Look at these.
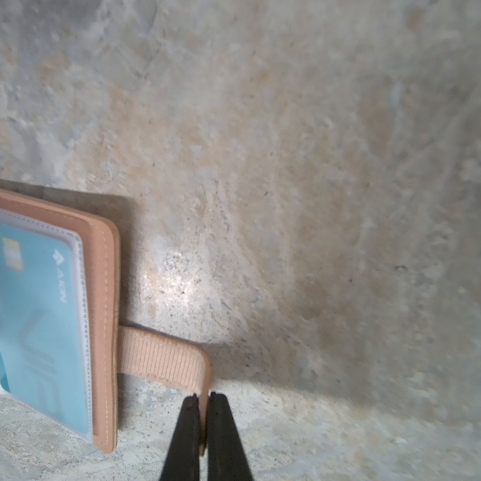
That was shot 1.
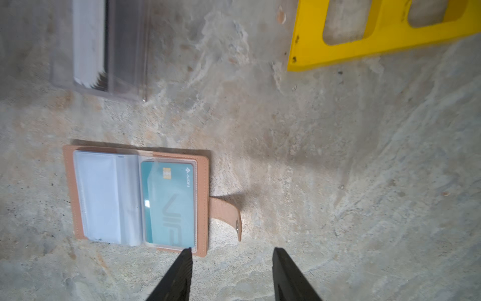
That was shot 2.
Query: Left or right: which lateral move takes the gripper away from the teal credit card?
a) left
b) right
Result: b
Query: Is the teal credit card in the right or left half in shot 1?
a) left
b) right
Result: a
